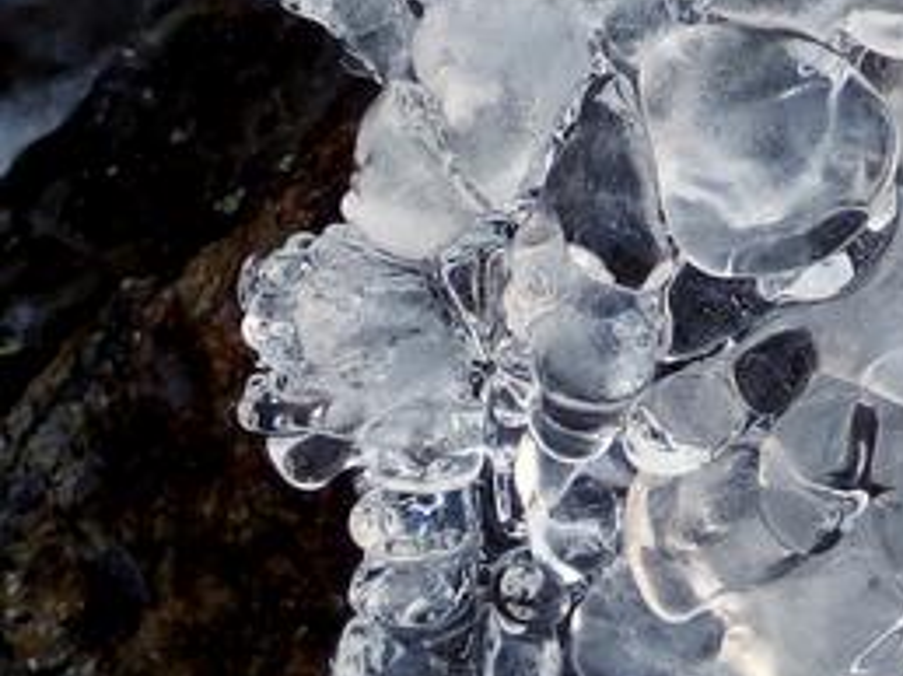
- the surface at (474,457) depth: 32.3 inches
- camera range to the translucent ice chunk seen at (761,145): 27.7 inches
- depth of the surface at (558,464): 30.9 inches
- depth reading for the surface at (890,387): 29.0 inches
